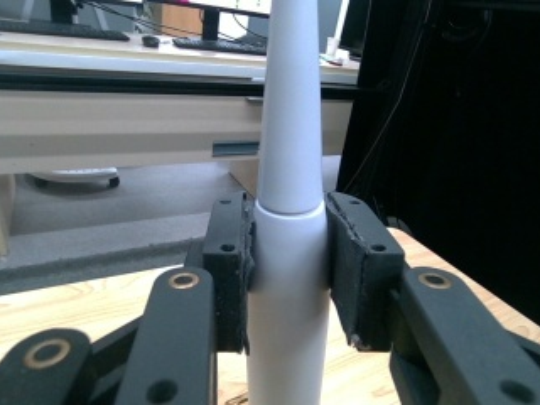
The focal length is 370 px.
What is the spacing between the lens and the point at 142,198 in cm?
170.3

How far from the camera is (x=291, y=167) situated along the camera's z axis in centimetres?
9.0

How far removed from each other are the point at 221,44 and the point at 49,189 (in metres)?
1.028

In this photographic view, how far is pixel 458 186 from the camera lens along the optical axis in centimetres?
127.2

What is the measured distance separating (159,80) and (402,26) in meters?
0.821

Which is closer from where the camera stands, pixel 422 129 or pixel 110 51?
pixel 110 51

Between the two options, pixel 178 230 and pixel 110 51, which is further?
pixel 178 230

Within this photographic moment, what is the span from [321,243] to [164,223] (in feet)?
5.025

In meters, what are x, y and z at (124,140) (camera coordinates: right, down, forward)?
(-0.514, -0.217, 1.258)

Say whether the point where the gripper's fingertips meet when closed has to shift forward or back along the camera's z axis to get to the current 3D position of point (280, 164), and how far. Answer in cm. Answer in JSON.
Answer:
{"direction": "back", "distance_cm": 2.4}

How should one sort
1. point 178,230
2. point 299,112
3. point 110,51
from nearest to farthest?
point 299,112 < point 110,51 < point 178,230

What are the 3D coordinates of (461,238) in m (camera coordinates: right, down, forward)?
(0.645, 0.123, 1.274)

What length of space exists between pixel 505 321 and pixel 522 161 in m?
0.788

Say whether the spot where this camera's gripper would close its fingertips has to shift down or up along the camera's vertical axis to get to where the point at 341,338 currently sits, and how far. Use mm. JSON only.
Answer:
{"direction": "down", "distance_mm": 141}

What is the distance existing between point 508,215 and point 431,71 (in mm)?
529

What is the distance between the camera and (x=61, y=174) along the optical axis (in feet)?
5.171

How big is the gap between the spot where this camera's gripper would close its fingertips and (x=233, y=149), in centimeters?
140.4

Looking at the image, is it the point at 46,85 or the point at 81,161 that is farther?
the point at 81,161

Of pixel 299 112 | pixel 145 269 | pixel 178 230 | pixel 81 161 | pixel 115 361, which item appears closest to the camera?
pixel 115 361

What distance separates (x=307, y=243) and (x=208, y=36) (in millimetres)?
1603

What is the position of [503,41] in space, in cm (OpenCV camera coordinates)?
(68.2, -47.2, 110.7)

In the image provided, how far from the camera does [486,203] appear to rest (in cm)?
118.8

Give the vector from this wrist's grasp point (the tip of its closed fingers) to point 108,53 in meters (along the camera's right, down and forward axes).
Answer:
(-0.497, -0.465, 0.975)

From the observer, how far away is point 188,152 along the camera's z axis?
140.3 centimetres

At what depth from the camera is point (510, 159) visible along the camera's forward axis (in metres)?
1.114

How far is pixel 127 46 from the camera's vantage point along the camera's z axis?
118.8cm

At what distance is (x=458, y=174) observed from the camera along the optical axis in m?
1.269
